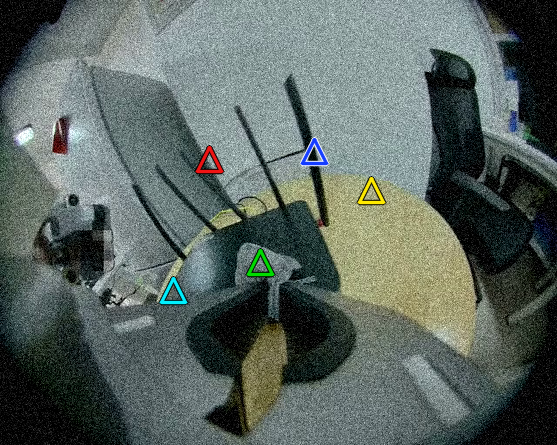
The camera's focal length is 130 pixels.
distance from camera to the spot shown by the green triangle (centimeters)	11
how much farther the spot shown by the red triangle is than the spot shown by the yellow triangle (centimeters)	24
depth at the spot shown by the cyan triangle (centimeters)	16
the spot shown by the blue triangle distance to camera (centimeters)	14
